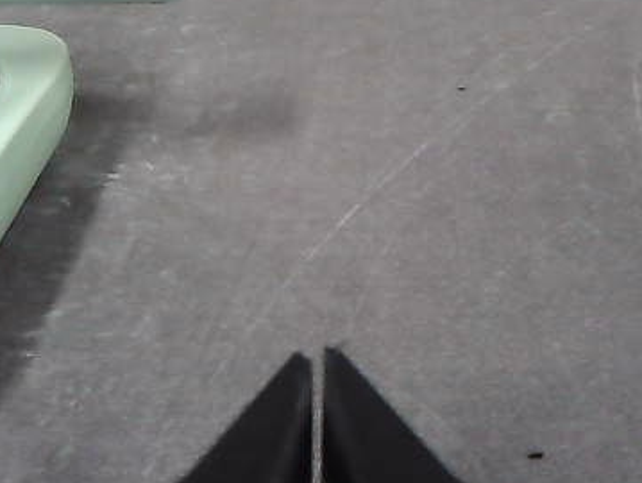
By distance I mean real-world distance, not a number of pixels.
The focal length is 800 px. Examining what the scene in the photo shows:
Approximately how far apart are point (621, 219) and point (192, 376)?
0.192 meters

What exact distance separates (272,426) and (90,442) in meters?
0.180

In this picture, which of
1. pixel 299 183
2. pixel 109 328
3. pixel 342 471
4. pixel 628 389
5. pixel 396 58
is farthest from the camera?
pixel 396 58

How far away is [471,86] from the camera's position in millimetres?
446

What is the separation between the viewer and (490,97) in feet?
1.429

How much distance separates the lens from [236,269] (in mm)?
326

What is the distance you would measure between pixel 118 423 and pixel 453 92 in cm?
26.4

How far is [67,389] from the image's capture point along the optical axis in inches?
10.95

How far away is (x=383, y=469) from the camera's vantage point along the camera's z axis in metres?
0.088

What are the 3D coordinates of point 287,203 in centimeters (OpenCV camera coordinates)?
(-1.5, -1.7, 36.2)

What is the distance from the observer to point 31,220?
355 millimetres

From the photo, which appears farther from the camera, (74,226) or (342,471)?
(74,226)

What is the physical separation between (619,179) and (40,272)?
0.841 feet

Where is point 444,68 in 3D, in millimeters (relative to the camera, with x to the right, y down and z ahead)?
(72, -101, 464)

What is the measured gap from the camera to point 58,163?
1.292 feet

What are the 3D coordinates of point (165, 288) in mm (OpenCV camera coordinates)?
(-61, 19, 318)

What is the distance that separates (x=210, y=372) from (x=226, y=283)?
0.154 ft

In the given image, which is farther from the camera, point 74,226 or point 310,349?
point 74,226

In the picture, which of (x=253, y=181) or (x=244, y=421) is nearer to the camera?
(x=244, y=421)

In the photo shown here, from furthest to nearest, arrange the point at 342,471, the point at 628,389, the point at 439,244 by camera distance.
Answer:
the point at 439,244
the point at 628,389
the point at 342,471

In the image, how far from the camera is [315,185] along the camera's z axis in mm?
373

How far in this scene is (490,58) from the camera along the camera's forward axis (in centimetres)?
47.2

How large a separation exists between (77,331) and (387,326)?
0.374 feet
